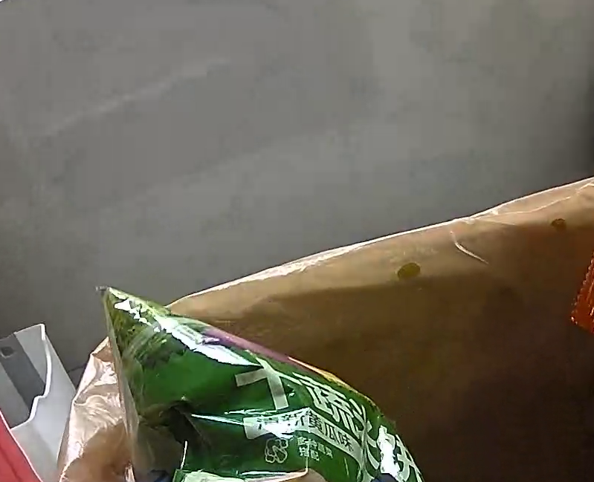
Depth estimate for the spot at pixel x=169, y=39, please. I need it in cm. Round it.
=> 119 centimetres.
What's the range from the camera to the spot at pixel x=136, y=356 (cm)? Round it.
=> 14 centimetres.
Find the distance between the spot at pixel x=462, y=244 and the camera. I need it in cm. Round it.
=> 25 centimetres.
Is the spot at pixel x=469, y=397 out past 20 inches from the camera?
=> No.
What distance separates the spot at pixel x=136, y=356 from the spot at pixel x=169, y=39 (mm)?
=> 1187 millimetres.
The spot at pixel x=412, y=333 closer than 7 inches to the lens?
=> No.
